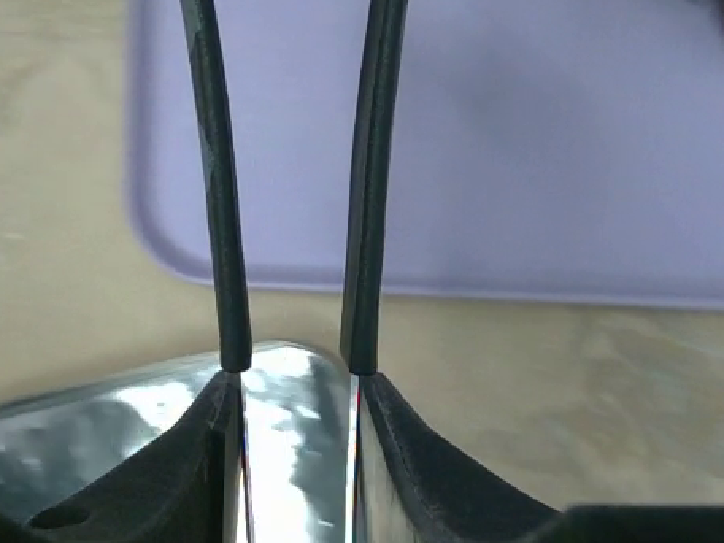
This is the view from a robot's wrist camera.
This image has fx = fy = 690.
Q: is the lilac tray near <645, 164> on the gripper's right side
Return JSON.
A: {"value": true}
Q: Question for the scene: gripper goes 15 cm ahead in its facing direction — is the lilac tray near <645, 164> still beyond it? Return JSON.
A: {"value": false}
